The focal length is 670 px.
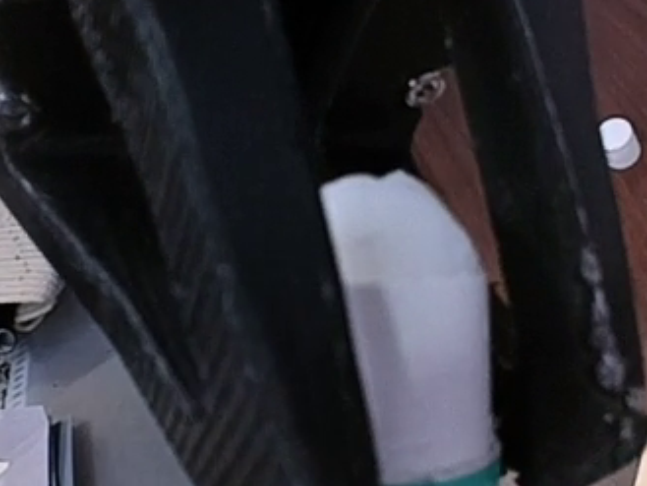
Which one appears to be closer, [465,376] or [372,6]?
[465,376]

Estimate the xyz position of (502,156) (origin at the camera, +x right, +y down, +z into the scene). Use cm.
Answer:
(1.7, -0.8, 6.0)

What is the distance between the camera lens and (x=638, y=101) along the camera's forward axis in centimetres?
39.7

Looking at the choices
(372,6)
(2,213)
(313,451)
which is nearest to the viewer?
(313,451)

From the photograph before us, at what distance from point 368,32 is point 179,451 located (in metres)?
0.057

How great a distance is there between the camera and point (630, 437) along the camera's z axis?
4.9cm

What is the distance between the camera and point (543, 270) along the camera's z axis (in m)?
0.056

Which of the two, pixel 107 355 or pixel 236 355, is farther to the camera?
pixel 107 355

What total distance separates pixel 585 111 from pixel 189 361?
4.1 centimetres

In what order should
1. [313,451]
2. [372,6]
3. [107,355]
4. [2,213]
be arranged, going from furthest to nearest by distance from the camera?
[2,213], [107,355], [372,6], [313,451]

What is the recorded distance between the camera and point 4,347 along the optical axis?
695 millimetres

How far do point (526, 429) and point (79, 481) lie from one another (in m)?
0.581

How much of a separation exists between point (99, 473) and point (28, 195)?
0.534 meters

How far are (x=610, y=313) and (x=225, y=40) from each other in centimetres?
3.7

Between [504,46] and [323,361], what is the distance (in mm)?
36

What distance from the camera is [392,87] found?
93mm

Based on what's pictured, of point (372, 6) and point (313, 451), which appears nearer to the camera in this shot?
point (313, 451)

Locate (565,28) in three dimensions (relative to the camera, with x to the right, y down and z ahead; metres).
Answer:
(0.023, -0.021, 0.059)

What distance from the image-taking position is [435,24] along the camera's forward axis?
3.37 inches

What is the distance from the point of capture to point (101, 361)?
0.612m

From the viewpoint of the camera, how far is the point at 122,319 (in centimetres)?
5.8

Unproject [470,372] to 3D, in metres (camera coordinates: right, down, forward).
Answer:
(0.011, 0.010, 0.049)

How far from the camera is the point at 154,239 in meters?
0.068
